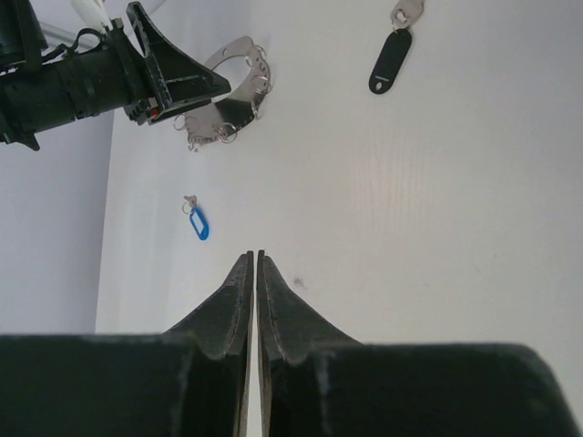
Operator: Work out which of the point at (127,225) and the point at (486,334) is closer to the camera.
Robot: The point at (486,334).
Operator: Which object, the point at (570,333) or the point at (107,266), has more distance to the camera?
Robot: The point at (107,266).
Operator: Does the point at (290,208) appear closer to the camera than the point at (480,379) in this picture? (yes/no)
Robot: No.
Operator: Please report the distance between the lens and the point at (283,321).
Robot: 8.5 cm.
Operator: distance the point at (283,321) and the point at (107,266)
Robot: 69.8 cm.
